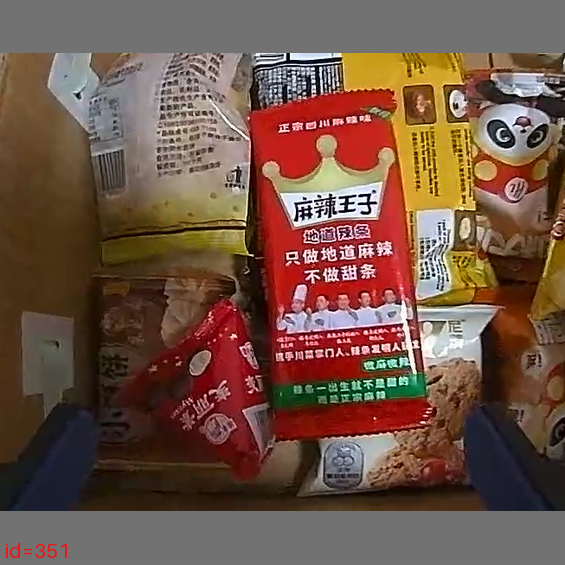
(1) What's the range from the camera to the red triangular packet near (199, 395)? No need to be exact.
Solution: approx. 7 in
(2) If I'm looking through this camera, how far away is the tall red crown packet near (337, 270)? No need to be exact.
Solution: approx. 8 in
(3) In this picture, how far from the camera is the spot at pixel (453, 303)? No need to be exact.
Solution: approx. 8 in
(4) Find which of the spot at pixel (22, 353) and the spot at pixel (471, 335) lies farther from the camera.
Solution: the spot at pixel (471, 335)
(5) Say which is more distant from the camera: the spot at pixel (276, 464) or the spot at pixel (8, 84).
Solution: the spot at pixel (276, 464)
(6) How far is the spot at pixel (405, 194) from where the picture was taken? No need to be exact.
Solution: approx. 8 in
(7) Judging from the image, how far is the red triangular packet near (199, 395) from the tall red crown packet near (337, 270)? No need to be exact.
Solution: approx. 3 in
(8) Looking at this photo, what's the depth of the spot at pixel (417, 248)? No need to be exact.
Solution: approx. 8 in
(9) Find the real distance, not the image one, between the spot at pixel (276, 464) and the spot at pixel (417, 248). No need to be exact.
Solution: approx. 4 in
